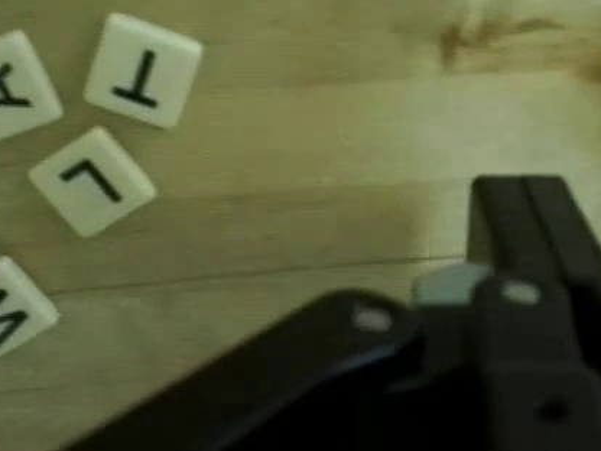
(1) Order the spot at 523,239 and the spot at 343,81 by distance to the camera: which is closest?
Solution: Out of the spot at 523,239 and the spot at 343,81, closest to the camera is the spot at 523,239.
(2) How far away does the spot at 244,6 sit from the point where this was shot? Answer in mm.
Solution: The estimated depth of the spot at 244,6 from the camera is 200 mm.
(3) From this vantage point, how far off is the spot at 161,382? Answer in mm.
Solution: The depth of the spot at 161,382 is 244 mm.
(4) Any idea how far the spot at 13,208 is from the spot at 161,382? Answer in mm.
Solution: The actual distance between the spot at 13,208 and the spot at 161,382 is close to 53 mm.
(5) What's the range from the camera to the spot at 463,159? Answer in mm.
Solution: In camera coordinates, the spot at 463,159 has a depth of 217 mm.
(6) Give me the range from the camera to the spot at 31,301. Answer in mm.
Solution: The spot at 31,301 is at a depth of 227 mm.
